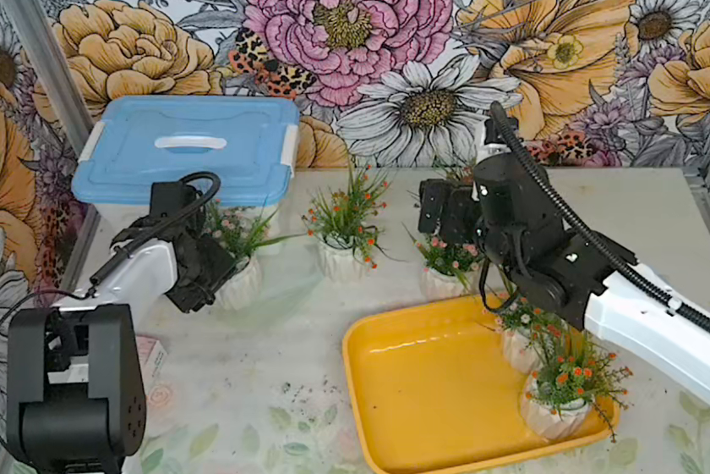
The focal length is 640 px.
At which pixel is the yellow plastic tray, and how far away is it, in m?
(434, 392), 0.947 m
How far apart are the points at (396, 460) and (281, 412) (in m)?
0.183
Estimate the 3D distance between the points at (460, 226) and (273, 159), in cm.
39.9
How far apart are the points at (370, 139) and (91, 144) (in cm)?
48.9
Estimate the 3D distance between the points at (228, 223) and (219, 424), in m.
0.290
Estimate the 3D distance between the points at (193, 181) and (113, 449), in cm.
46.8
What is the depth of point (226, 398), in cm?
95.0
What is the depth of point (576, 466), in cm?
88.6
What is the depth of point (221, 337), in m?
1.012
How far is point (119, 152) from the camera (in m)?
1.024
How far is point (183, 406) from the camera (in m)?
0.935
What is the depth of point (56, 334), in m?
0.545
